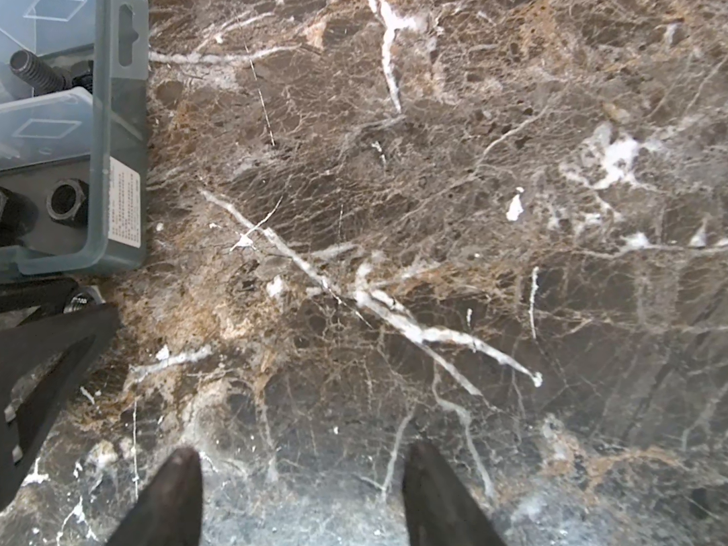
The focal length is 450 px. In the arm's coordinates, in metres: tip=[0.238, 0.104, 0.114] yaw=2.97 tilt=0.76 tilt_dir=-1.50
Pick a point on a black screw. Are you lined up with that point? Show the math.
Black screw: at (36, 68)
Where the gripper would land if lowered vertically: (357, 405)
Gap right in the picture ≈ -0.151 m
Gap up in the picture ≈ 0.150 m
Picture right, in the arm's axes = (cos(yaw), sin(yaw)) = (cos(2.97), sin(2.97)) = (-0.985, 0.171)
Picture up, in the arm's axes = (-sin(yaw), cos(yaw)) = (-0.171, -0.985)
Move = gap right · picture right + gap up · picture up = -0.151 · (-0.985, 0.171) + 0.150 · (-0.171, -0.985) = (0.123, -0.174) m
Target = tip + move = (0.238, 0.104) + (0.123, -0.174) = (0.361, -0.070) m
Distance to move = √(0.123² + (-0.174)²) = 0.213 m
Lined up (within 0.02 m)? 0.213 ≥ 0.02, so no
